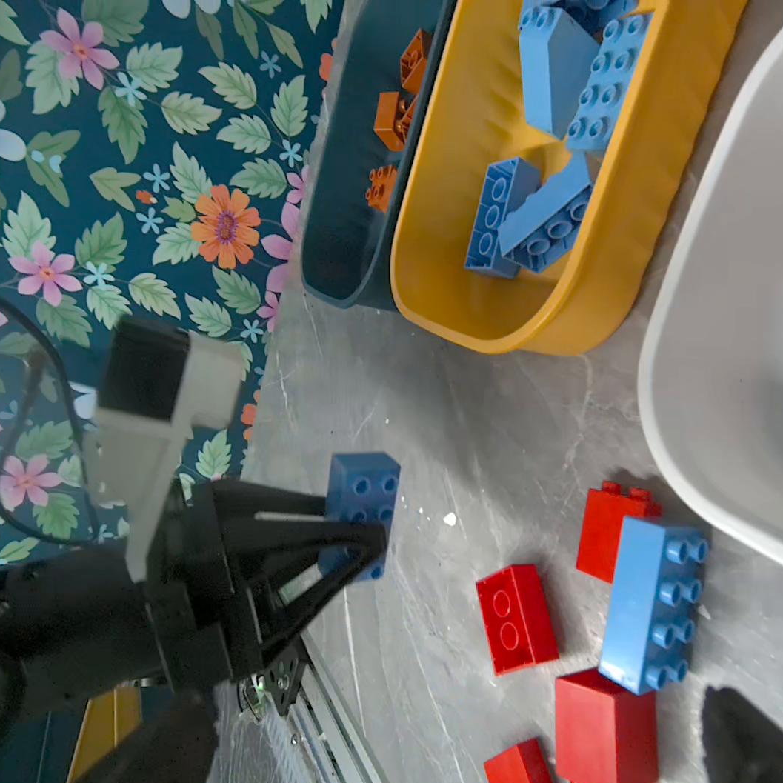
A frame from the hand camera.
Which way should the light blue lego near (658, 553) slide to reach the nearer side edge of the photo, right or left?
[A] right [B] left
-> A
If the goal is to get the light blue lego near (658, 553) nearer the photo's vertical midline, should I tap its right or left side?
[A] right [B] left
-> A
